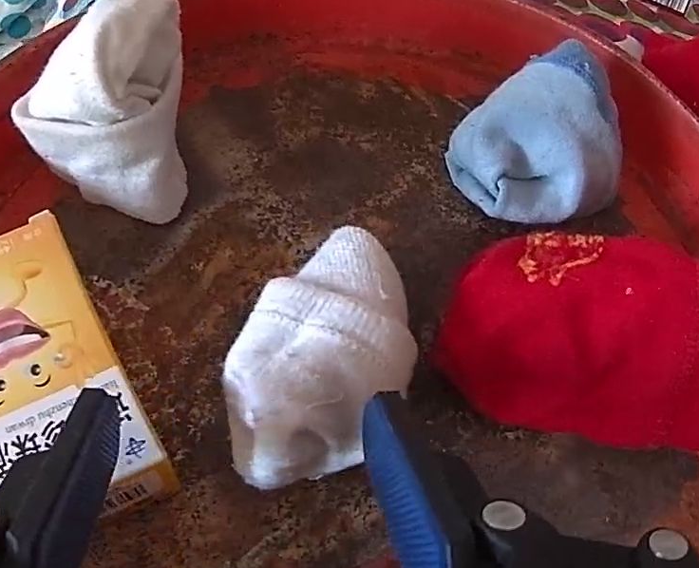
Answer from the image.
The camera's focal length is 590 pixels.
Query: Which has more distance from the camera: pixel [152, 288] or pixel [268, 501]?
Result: pixel [152, 288]
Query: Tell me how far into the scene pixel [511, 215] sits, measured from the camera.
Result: 178mm
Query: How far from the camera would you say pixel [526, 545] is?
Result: 76mm
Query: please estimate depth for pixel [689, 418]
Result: 137mm
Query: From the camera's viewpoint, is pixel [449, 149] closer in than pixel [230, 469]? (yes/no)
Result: no
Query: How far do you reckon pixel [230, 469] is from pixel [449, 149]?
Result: 148mm
